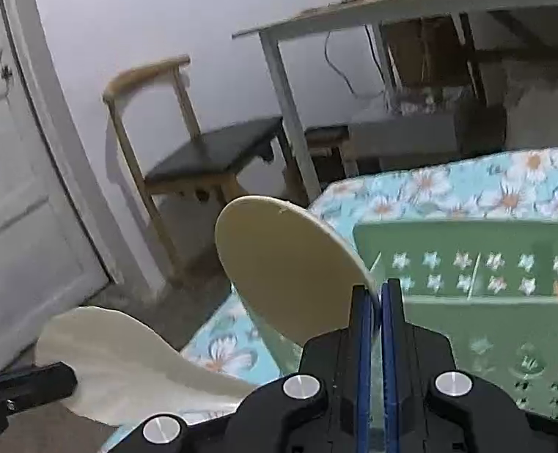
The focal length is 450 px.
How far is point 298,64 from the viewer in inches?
75.96

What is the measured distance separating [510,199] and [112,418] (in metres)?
0.438

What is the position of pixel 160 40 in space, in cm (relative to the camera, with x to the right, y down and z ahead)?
(-43.7, -62.7, 144.7)

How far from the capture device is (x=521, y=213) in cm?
42.7

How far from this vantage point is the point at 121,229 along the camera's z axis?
1473 mm

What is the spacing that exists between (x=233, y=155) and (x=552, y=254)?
3.546 feet

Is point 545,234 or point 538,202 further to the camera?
point 538,202

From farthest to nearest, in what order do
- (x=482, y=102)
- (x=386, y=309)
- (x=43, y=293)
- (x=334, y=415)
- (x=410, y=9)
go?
(x=43, y=293)
(x=482, y=102)
(x=410, y=9)
(x=386, y=309)
(x=334, y=415)

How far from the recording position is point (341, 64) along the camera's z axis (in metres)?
2.094

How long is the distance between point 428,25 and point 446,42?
15.1 cm

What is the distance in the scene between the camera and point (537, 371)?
0.181 metres

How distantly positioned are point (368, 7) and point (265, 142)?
58.8 cm

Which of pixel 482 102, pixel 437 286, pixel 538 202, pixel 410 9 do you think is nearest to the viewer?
pixel 437 286

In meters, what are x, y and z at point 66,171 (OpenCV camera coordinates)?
(-0.777, -0.179, 1.498)

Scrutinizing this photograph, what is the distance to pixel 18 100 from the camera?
1371 mm

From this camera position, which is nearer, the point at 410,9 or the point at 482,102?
the point at 410,9

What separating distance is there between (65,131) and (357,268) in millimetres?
1490

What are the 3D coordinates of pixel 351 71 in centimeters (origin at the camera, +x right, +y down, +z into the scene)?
(34.6, -77.1, 213.6)

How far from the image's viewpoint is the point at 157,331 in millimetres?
1360

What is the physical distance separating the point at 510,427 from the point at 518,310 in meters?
0.119

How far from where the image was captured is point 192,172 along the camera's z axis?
1.228 m

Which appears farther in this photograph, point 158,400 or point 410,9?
point 410,9

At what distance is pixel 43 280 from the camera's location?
1.538 m
